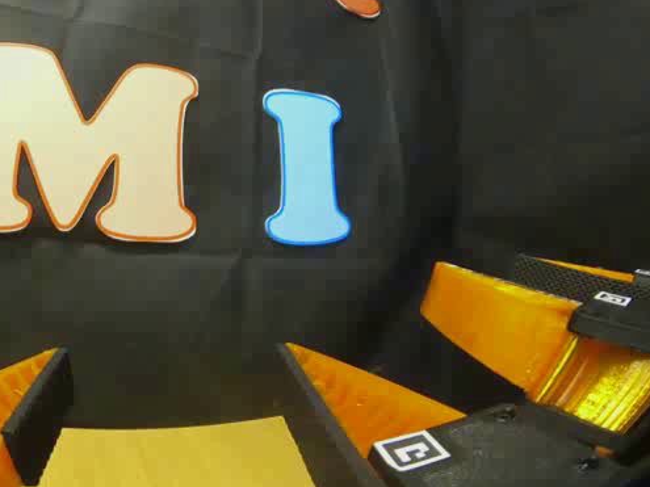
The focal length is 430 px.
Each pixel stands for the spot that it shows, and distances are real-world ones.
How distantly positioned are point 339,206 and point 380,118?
22.5cm

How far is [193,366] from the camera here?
0.572 metres

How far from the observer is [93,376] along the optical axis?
486 millimetres

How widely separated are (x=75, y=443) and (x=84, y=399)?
0.078 m

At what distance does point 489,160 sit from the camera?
2.748 ft

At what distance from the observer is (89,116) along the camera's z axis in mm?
466

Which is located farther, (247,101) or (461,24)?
(461,24)

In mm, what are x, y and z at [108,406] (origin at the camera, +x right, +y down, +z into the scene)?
(-276, 283, 501)

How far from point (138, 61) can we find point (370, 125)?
43.5 cm

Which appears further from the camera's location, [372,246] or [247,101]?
[372,246]

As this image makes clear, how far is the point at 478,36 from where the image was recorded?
852 millimetres

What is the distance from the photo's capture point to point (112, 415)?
1.659 ft

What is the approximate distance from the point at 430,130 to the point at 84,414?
85.8cm

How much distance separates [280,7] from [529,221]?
0.670 meters

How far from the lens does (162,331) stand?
21.26 inches

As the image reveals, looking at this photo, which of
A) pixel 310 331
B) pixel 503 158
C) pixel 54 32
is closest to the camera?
pixel 54 32

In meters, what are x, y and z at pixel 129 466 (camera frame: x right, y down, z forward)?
(-0.207, 0.344, 0.428)

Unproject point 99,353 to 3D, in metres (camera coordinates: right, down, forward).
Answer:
(-0.285, 0.185, 0.488)

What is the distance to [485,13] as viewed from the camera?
0.835m

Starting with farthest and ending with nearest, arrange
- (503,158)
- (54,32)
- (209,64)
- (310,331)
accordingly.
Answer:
(503,158), (310,331), (209,64), (54,32)

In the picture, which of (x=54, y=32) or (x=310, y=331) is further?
(x=310, y=331)

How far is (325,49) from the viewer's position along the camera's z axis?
70.2cm

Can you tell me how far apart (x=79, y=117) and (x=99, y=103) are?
0.040 m
